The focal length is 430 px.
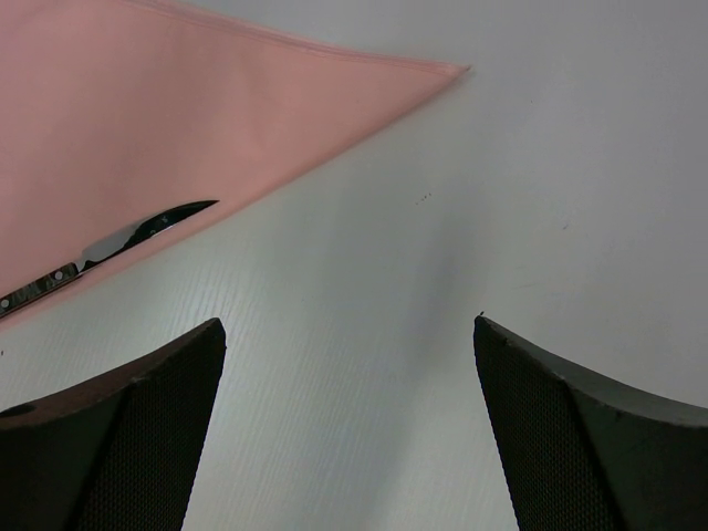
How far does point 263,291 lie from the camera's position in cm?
32.2

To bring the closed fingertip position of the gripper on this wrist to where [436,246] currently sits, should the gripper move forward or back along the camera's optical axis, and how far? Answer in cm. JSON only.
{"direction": "forward", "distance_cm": 17.0}

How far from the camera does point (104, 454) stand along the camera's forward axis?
0.078 meters

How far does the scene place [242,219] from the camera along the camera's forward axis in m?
0.329

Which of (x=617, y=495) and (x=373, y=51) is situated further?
(x=373, y=51)

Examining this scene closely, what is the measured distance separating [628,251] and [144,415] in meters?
0.332

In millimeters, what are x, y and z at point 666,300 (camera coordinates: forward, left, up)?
(307, -226, -24)

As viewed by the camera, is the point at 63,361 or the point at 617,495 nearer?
the point at 617,495

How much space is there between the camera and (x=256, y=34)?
34.3 centimetres

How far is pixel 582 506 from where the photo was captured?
8.0 cm

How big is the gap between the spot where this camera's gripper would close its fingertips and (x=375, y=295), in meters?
0.170

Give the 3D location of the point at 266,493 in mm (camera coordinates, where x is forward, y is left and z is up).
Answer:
(307, 61, -163)

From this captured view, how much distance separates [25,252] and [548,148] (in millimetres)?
410

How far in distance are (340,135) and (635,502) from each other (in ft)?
0.992

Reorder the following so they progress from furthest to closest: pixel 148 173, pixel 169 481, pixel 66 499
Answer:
pixel 148 173, pixel 169 481, pixel 66 499

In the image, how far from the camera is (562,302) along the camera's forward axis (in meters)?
0.310

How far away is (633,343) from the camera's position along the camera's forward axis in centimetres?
30.5

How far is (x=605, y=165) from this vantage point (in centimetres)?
31.9

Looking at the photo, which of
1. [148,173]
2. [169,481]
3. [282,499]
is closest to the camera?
[169,481]

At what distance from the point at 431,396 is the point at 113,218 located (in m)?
0.276

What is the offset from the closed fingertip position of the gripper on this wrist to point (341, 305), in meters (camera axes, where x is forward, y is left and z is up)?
(0.169, 0.006, -0.008)

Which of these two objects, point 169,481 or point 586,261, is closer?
point 169,481

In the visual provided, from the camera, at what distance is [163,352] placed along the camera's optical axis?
0.374 ft

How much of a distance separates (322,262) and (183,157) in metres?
0.138

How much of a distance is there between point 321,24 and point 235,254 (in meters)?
0.195

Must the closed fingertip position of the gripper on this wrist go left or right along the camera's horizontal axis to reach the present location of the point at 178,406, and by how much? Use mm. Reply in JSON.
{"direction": "left", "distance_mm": 43}

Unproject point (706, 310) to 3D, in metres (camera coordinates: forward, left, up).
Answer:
(0.305, -0.252, -0.031)
